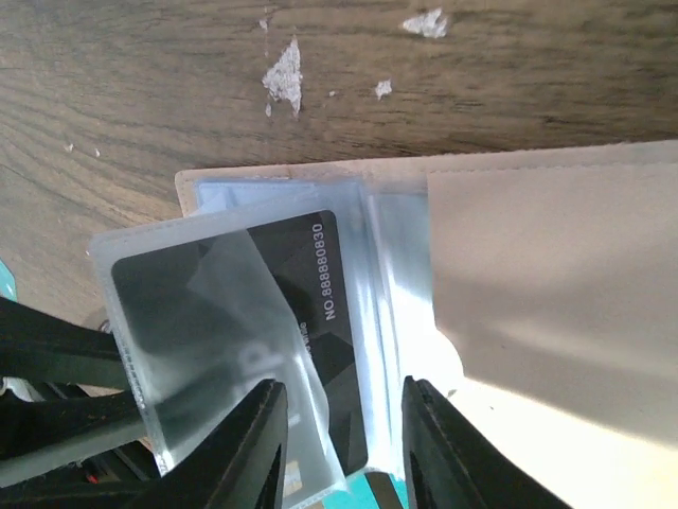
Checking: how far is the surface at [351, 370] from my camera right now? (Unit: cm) Around 11.8 centimetres.
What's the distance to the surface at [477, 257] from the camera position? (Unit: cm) Around 9.4 centimetres.
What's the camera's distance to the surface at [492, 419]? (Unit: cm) Around 10.7 centimetres.
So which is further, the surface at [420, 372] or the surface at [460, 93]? The surface at [420, 372].
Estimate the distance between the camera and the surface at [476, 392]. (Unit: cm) Around 10.8 centimetres.
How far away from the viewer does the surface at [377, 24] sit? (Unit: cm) Around 9.4 centimetres.
